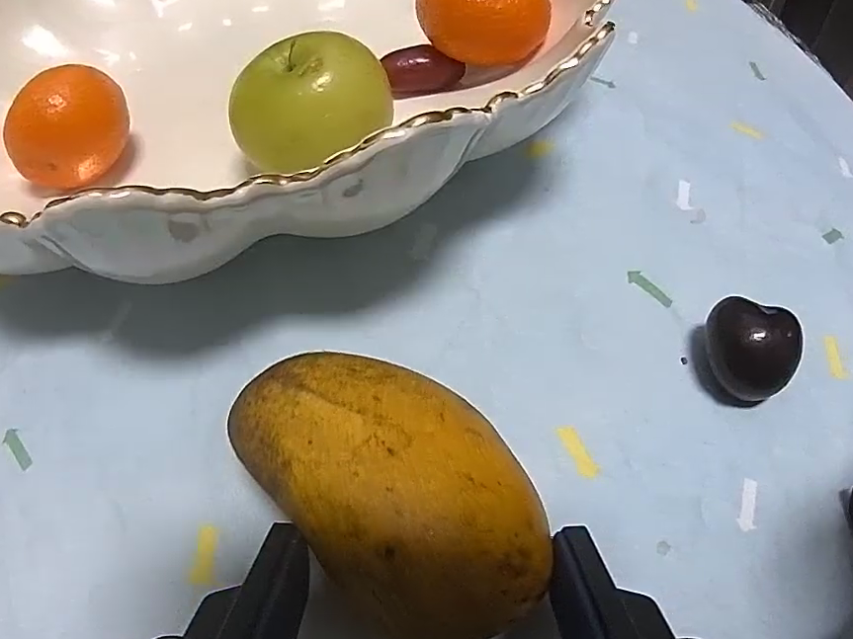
Operator: the mango at (410,500), width
Robot: about 1.7 inches
Operator: depth check: the mango at (410,500) vs the apple at (316,90), which is farther
Robot: the apple
